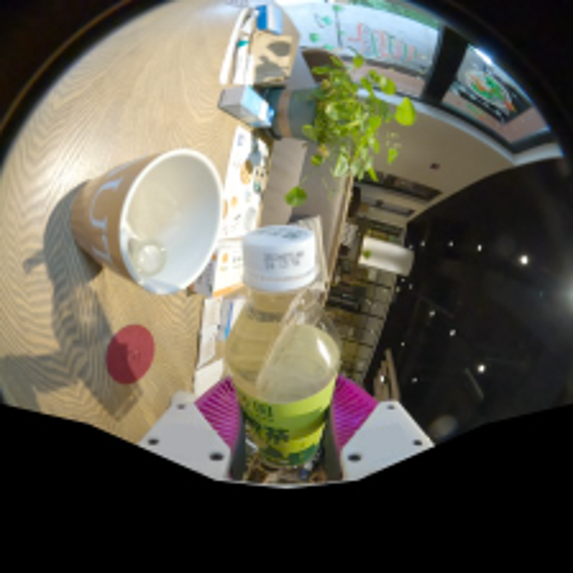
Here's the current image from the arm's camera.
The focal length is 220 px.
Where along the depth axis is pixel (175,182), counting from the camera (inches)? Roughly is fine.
~5 inches.

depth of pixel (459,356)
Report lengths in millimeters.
~2336 millimeters.

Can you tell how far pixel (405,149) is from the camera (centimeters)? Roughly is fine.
~187 centimeters.

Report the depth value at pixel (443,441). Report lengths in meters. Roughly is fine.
~1.86 meters.

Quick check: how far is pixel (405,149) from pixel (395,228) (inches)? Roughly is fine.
~166 inches.

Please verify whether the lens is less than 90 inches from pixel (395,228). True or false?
False.

